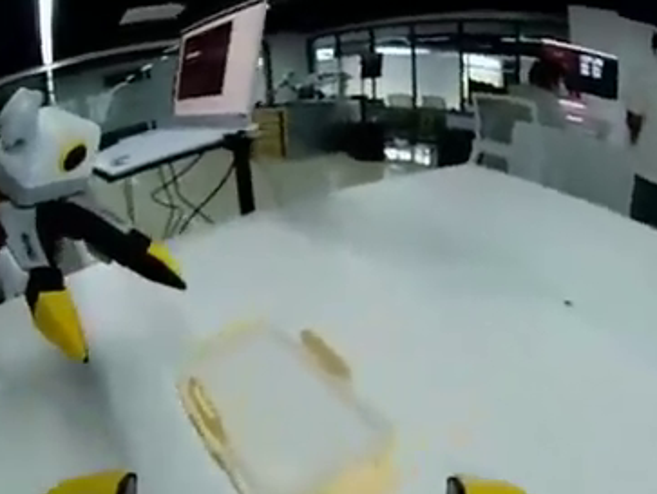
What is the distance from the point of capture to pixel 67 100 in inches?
182.62

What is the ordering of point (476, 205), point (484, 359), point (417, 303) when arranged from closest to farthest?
point (484, 359) → point (417, 303) → point (476, 205)

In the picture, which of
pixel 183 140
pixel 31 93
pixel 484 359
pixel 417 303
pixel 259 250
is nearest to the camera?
pixel 31 93

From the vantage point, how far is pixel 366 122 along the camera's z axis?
495.7cm

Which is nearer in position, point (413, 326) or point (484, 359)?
point (484, 359)

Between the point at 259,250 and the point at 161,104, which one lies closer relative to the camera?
the point at 259,250

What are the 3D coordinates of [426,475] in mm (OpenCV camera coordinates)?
(66, 139, 205)

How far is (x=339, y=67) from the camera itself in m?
5.523

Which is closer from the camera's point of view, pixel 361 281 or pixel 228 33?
pixel 361 281

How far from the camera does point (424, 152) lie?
4.738m

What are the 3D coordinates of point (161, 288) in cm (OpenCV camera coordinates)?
(-20.0, 4.6, 43.1)

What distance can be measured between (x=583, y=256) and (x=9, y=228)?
701 mm

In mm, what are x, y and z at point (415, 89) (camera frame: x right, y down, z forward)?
(1284, -2299, 5163)

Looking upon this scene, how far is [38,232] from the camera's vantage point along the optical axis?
222mm

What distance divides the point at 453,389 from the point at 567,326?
0.579 feet

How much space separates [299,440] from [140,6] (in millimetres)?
6011

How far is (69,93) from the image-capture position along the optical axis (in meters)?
4.627

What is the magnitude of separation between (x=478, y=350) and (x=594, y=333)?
15.4cm

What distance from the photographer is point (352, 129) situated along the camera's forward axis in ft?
16.518

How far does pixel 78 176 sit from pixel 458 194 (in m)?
0.715

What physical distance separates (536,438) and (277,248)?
39.7cm

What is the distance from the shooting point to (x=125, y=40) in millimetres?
4682

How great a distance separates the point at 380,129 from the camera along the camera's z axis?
4.948 metres
